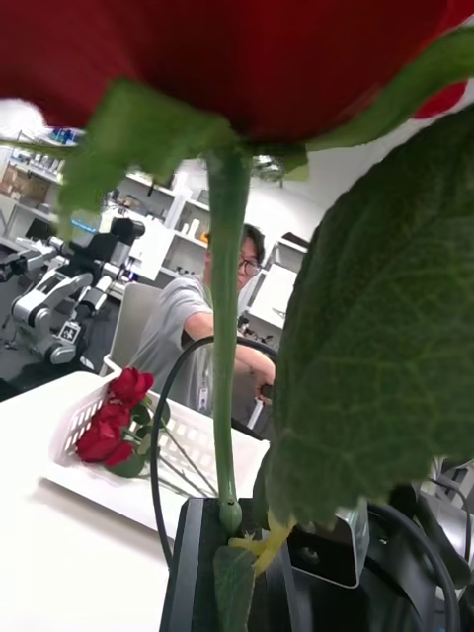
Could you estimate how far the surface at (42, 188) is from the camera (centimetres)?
571.8
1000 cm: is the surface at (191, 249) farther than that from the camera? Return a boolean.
False
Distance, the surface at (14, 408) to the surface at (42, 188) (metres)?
5.918
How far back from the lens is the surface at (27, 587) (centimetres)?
42.2
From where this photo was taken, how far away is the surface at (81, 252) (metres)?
2.222
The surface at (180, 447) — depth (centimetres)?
80.6
